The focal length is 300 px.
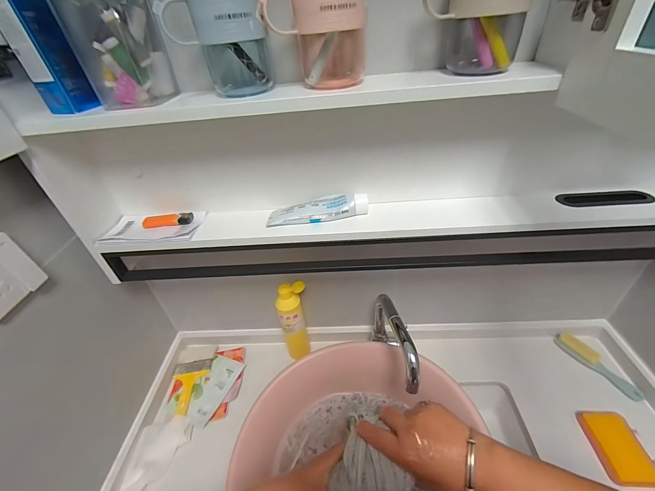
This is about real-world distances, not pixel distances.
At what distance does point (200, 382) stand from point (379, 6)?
0.794m

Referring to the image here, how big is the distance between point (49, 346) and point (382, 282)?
0.710 metres

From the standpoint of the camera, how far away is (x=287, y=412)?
628 mm

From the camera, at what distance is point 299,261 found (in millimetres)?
692

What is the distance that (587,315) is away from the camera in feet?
2.357

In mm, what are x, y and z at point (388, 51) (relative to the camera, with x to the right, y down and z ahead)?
(83, -265, 411)

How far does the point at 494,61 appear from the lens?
353 mm

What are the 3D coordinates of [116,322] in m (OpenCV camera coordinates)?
(-0.424, 0.155, 0.605)

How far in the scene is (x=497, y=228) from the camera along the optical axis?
449 mm

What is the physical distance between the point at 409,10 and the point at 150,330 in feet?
2.521

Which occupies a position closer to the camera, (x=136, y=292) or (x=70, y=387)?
(x=70, y=387)

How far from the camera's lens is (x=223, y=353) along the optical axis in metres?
0.766

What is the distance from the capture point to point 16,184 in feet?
1.329

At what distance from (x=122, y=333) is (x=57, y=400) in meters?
0.142

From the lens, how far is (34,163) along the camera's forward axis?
40.6 cm

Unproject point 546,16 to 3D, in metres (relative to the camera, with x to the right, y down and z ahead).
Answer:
(0.274, -0.286, 0.376)

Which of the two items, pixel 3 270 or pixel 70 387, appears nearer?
pixel 3 270

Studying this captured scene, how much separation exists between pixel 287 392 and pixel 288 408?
3.4 centimetres

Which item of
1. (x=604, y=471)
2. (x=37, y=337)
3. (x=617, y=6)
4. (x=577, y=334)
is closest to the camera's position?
(x=617, y=6)

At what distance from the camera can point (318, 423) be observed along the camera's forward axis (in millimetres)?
650

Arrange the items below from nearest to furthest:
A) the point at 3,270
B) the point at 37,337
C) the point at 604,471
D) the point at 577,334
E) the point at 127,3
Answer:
1. the point at 127,3
2. the point at 3,270
3. the point at 37,337
4. the point at 604,471
5. the point at 577,334

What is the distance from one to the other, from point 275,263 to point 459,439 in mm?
482

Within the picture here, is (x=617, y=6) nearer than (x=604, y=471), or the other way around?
(x=617, y=6)
